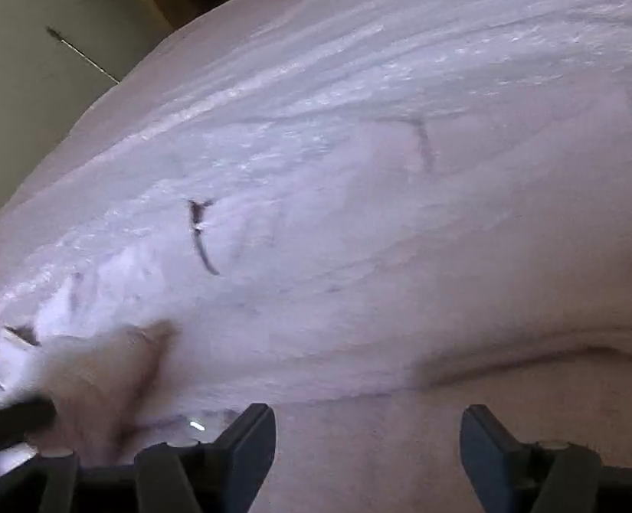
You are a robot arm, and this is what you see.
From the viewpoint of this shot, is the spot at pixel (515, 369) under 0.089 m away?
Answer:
Nope.
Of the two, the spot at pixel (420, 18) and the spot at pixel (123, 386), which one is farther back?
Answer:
The spot at pixel (420, 18).
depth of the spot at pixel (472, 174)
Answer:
About 0.307 m.
